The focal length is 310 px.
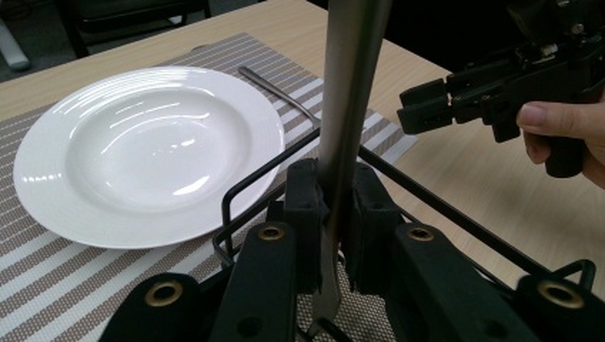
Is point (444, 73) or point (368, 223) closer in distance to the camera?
point (368, 223)

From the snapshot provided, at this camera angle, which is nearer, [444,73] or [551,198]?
[551,198]

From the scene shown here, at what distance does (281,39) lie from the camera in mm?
465

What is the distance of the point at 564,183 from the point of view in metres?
0.332

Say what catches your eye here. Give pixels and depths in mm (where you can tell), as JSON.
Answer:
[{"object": "black wire basket", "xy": [263, 168]}, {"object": "flat metal utensil", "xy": [348, 107]}, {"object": "white plate", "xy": [136, 143], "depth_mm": 294}]

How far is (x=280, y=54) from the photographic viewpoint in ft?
1.429

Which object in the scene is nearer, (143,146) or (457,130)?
(143,146)

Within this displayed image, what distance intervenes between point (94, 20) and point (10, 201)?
85.5 cm

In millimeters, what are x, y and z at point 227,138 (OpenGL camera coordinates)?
(-74, 32, -307)

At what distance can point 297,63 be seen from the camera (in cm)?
42.6

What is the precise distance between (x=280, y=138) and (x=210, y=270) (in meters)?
0.124

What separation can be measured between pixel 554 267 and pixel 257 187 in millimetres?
263

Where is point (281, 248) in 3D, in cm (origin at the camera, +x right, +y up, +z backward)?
(-0.4, -1.7, -6.7)

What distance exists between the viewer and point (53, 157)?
24.5cm

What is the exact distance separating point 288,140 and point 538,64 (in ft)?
0.709

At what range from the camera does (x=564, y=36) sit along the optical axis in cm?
20.3

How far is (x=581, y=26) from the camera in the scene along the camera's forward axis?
0.194 m

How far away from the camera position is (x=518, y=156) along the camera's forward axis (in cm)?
35.2
